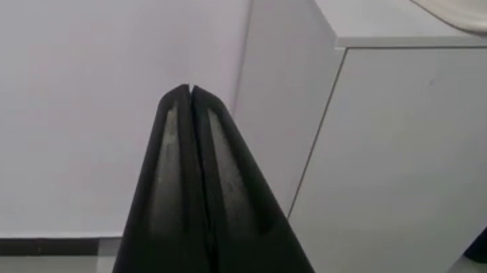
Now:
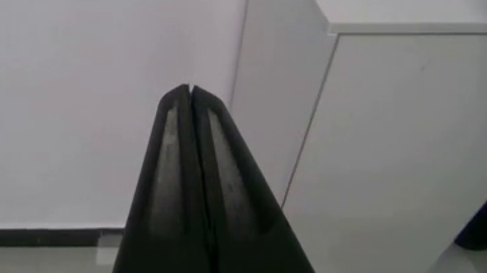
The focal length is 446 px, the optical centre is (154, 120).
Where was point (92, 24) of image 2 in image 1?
[93, 33]
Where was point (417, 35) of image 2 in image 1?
[429, 49]
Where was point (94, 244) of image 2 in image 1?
[95, 253]
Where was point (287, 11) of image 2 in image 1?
[292, 21]
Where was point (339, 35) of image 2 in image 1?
[347, 49]
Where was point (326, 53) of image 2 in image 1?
[334, 66]
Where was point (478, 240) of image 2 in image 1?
out of view
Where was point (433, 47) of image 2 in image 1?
[445, 61]
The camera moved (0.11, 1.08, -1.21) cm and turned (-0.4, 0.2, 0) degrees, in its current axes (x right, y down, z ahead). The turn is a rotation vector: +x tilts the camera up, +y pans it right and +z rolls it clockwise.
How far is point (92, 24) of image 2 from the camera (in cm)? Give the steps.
Match in image 1: (93, 33)
Lens distortion: small
Corrected for the turn = (93, 33) rotated by (0.4, -0.2, 0) degrees = (91, 30)
Disparity in y = 30 - 24 = 6 px, too small to triangulate
Estimated depth ~ 70.0 cm
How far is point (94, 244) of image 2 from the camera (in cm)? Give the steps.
Match in image 1: (95, 253)
Lens distortion: small
Corrected for the turn = (95, 253) rotated by (0.4, -0.2, 0) degrees = (94, 250)
Disparity in y = 250 - 244 = 6 px, too small to triangulate
Estimated depth ~ 109.9 cm
